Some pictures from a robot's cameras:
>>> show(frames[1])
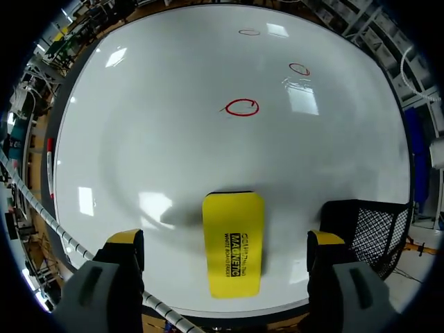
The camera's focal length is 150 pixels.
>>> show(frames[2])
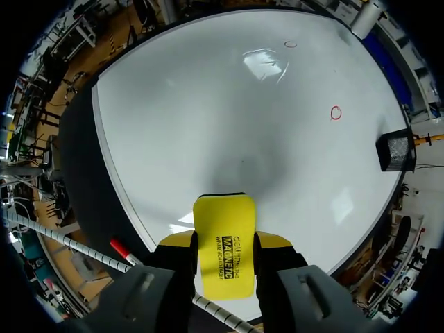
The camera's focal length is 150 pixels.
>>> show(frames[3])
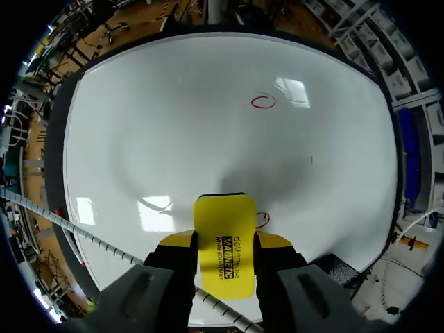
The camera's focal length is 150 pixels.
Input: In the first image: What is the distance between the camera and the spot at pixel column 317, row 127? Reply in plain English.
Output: Around 146mm.
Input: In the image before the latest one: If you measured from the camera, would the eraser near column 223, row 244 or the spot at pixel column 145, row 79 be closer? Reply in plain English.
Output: The eraser near column 223, row 244.
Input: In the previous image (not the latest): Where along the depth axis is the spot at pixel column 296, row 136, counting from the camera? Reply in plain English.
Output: Around 178mm.
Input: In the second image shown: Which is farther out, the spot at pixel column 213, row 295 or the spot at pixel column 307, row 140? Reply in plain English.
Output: The spot at pixel column 307, row 140, by depth.
